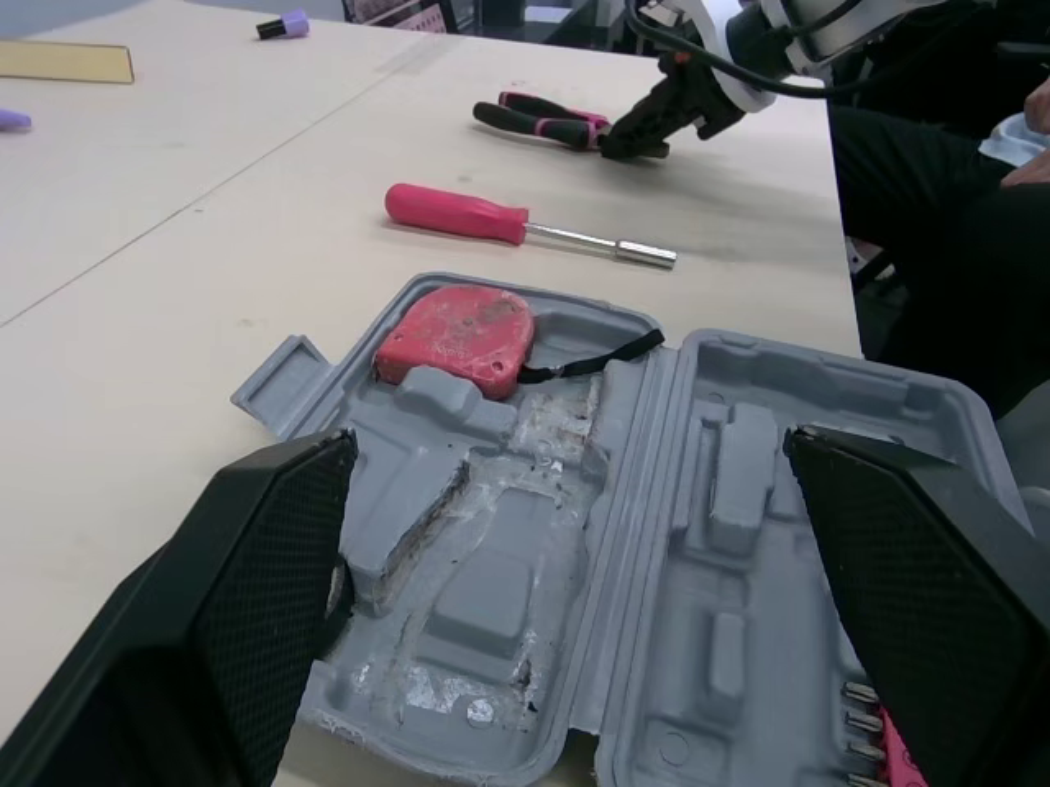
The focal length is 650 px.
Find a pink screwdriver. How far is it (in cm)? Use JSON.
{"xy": [417, 205], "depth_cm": 37.9}
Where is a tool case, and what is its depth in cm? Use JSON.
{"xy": [584, 553], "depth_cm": 20.6}
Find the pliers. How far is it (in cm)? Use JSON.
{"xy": [530, 115], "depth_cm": 49.7}
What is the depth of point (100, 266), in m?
0.34
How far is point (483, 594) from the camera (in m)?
0.20
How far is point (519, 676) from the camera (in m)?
0.18
